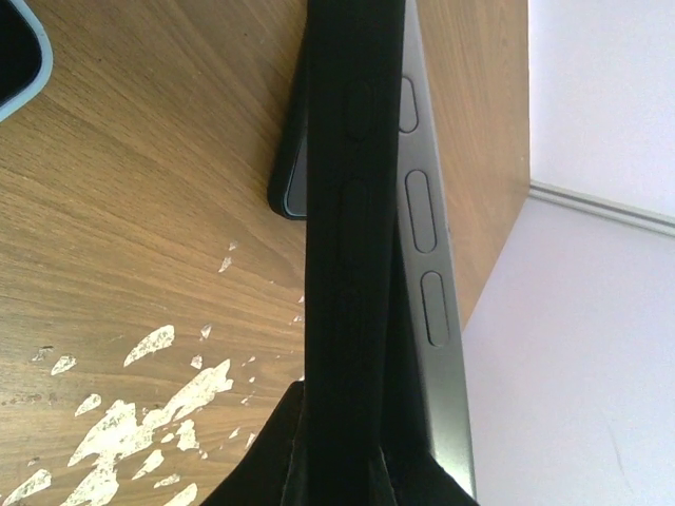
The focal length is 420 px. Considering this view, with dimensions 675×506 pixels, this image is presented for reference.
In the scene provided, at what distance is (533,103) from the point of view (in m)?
0.628

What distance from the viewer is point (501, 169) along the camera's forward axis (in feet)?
1.924

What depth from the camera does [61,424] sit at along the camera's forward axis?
175 millimetres

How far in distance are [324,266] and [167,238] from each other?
14.8cm

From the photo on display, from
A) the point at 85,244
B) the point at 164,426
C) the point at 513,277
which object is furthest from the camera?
the point at 513,277

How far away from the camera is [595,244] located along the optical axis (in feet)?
2.629

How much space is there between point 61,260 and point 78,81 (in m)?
0.063

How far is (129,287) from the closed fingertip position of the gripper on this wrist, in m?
0.123

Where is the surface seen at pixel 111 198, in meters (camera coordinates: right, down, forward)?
(-0.086, -0.022, 0.157)

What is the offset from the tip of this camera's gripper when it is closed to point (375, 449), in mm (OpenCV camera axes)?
(5, -5, -32)

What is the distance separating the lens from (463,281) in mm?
651

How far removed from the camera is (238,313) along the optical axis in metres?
0.241

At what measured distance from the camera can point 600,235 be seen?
2.628 ft

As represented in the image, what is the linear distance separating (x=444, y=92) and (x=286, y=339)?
0.804 feet

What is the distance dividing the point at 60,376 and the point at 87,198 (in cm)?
7.5

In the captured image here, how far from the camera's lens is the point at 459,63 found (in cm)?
35.5

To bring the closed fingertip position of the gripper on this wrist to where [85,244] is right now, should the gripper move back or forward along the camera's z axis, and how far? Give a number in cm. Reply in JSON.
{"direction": "forward", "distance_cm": 6.0}

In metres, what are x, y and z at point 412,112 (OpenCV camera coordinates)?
(0.012, -0.022, 0.063)

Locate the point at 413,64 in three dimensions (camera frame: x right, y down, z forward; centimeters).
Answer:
(1.2, -3.0, 6.3)

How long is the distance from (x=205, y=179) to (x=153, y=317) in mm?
69

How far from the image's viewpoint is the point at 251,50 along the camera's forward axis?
183mm

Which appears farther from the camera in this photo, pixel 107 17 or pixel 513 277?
pixel 513 277

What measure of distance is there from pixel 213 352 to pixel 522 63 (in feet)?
1.604

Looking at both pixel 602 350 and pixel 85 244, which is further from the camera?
pixel 602 350

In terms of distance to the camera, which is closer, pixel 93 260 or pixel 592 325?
pixel 93 260

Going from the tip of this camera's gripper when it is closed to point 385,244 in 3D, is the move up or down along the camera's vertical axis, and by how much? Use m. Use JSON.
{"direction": "up", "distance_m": 0.036}

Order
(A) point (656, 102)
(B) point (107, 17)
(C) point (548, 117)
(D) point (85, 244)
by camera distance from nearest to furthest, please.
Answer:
(B) point (107, 17) → (D) point (85, 244) → (A) point (656, 102) → (C) point (548, 117)
